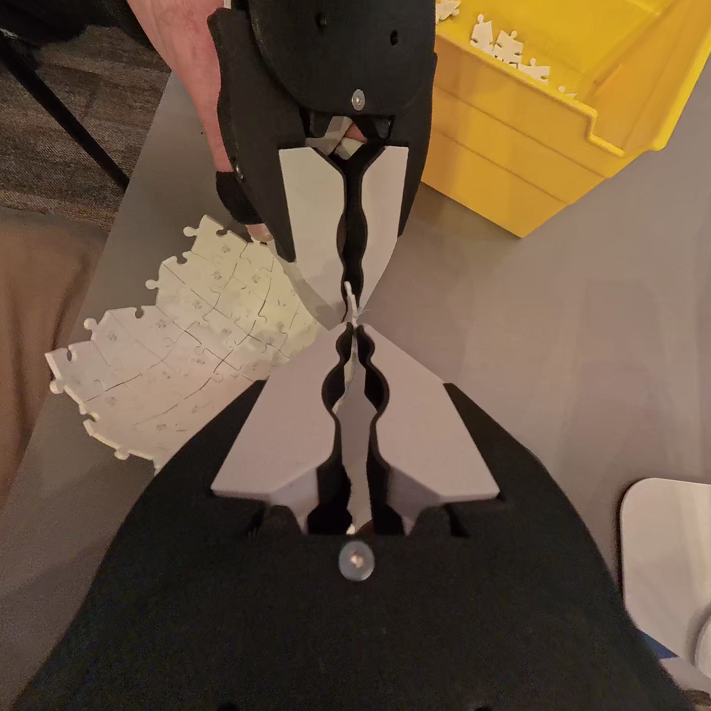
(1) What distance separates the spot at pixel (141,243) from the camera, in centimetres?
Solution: Estimated at 22.2 cm.
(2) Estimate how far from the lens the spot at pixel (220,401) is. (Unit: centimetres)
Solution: 18.3 cm, roughly.
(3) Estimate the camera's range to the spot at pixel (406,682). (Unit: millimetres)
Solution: 38 mm from the camera.
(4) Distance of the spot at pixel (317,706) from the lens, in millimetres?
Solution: The spot at pixel (317,706) sits about 36 mm away.
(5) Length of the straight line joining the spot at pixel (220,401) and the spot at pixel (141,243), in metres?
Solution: The distance is about 0.141 m.
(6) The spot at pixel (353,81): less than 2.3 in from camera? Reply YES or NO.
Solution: NO.
